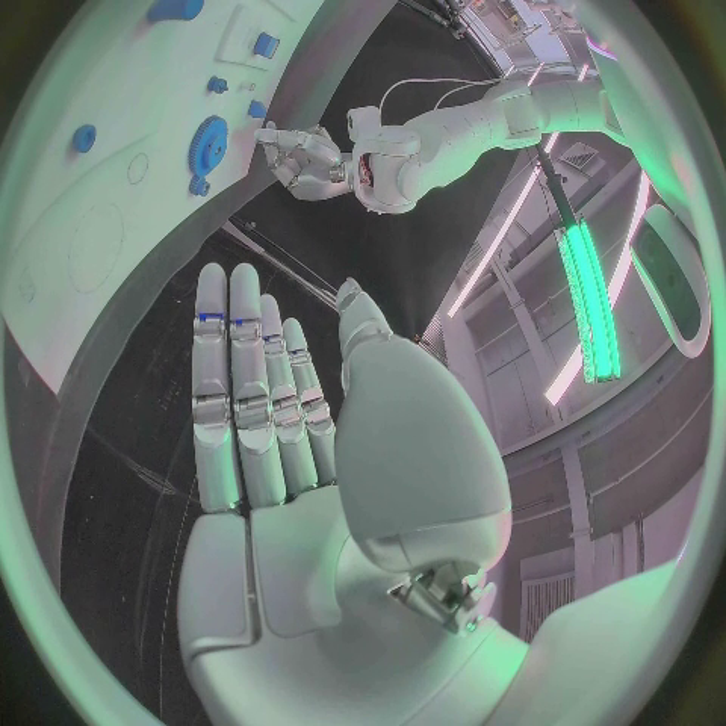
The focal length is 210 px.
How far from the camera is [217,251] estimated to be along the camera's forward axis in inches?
28.86

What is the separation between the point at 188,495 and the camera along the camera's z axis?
0.488 metres

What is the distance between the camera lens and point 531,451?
1.397 m

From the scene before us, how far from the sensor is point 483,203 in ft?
3.436

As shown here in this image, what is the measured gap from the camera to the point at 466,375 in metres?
2.092

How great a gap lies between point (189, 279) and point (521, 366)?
10.060 feet

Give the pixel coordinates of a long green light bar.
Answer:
(587, 288)

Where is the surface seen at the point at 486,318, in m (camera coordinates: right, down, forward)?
(1.896, -0.513, 2.592)

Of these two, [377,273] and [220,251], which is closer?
[220,251]

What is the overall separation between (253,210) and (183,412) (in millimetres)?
860

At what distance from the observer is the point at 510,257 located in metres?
2.433

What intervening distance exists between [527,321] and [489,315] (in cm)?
78.6

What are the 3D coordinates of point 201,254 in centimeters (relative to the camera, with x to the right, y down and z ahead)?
(-66.6, -37.2, 68.6)

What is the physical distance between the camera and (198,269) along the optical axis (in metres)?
0.674

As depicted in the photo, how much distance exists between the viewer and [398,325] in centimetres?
135.6

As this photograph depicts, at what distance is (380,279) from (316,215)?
0.478 m

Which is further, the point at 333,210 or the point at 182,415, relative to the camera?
the point at 333,210

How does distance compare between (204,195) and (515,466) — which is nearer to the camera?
(204,195)
